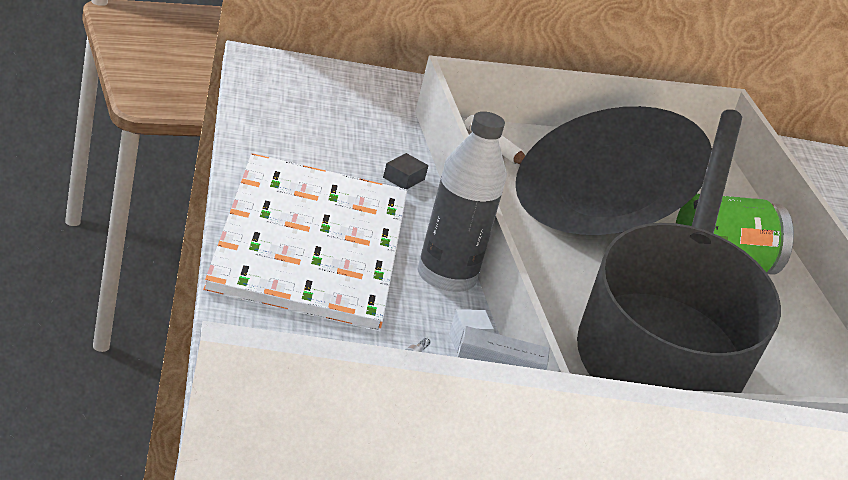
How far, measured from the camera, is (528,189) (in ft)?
5.83

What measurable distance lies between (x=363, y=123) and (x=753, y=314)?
527 mm

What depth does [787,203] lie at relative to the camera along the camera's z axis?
1.82m

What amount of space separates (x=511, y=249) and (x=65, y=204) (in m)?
1.74

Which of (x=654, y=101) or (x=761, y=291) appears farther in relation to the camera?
(x=654, y=101)

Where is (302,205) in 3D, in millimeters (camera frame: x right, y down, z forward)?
(-123, -35, 1639)

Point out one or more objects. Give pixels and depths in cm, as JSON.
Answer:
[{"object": "bottle", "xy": [465, 208], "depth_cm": 153.8}, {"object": "block", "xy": [405, 171], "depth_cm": 172.9}]

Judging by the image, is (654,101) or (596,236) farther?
(654,101)

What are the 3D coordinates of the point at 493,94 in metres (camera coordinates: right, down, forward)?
(0.081, -0.170, 1.886)

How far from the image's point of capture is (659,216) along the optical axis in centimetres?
168.6

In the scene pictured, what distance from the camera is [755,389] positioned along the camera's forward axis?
1.56 m

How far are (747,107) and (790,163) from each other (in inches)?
5.25

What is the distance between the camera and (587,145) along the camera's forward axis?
5.990 ft

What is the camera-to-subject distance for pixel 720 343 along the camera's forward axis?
1.57m

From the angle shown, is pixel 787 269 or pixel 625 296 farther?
pixel 787 269

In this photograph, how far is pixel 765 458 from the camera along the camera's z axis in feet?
3.43

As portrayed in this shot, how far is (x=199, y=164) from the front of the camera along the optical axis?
2.10 metres

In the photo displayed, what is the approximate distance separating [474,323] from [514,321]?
3.8 centimetres
